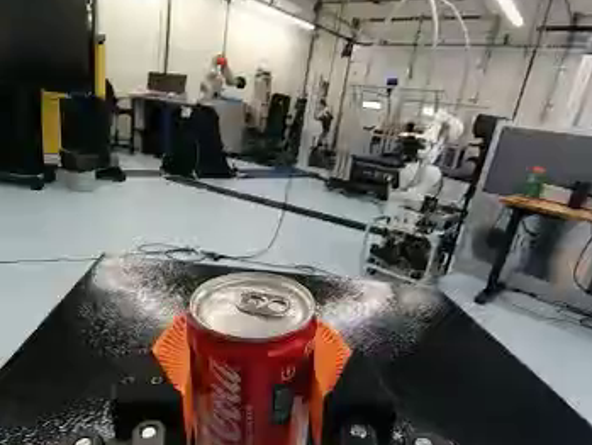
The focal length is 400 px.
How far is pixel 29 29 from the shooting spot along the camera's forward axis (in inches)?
123.64

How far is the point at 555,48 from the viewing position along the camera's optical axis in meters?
6.75

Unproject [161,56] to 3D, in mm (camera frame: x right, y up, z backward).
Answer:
(-2136, 2589, -6565)

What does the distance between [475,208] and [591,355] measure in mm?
1299

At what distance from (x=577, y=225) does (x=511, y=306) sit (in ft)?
2.36

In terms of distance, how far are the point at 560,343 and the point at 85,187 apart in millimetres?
4203

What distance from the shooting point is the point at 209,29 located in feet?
22.62

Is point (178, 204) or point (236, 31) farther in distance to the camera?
point (236, 31)

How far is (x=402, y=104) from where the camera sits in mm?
7014

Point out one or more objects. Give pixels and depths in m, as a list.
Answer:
- red-and-silver metal can (250, 403): 0.141 m

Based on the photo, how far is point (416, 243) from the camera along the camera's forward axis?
2881 millimetres

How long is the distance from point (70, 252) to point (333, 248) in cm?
205.1

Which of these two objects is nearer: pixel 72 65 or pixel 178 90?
pixel 72 65

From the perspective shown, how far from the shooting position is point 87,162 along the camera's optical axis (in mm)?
4087

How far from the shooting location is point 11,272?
2.05 metres

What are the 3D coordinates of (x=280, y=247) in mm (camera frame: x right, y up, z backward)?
(-132, -214, -3325)

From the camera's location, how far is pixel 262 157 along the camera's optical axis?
24.014 ft

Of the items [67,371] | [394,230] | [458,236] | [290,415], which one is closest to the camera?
[290,415]
